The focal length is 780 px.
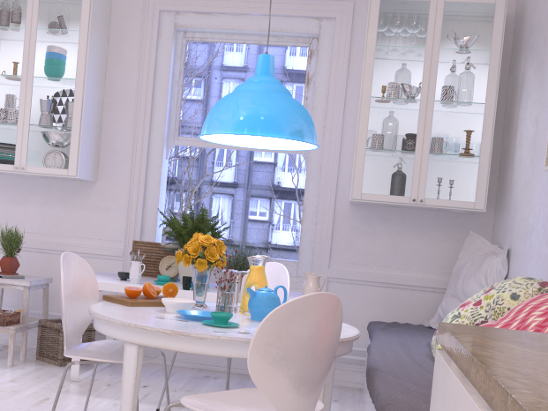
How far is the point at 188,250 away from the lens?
137 inches

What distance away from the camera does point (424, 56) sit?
4.97m

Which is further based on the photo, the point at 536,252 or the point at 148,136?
the point at 148,136

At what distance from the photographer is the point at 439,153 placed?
16.2ft

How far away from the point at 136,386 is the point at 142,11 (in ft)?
11.3

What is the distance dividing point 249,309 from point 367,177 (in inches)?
75.8

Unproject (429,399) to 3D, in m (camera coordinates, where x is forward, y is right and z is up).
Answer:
(2.68, 0.53, -0.66)

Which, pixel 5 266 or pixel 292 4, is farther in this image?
pixel 292 4

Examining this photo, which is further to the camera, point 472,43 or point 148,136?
point 148,136

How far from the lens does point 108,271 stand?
5.52 metres

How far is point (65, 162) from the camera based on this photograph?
517cm

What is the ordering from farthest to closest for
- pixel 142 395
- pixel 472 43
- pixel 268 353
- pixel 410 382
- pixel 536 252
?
pixel 472 43 > pixel 142 395 > pixel 536 252 > pixel 410 382 > pixel 268 353

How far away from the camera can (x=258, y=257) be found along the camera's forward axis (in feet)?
11.3

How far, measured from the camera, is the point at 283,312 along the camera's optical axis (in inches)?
90.4

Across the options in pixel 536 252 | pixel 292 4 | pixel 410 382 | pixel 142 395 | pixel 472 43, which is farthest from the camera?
pixel 292 4

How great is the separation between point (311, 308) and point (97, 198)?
350 cm

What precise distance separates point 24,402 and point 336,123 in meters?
2.75

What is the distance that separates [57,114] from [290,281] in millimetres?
1940

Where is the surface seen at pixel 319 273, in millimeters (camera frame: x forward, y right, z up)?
(5366, 306, -469)

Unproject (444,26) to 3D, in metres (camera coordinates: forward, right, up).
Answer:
(4.96, 1.03, 1.09)

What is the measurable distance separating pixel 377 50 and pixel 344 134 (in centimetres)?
64

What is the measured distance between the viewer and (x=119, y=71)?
5.56m

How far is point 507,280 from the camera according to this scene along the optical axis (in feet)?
11.2
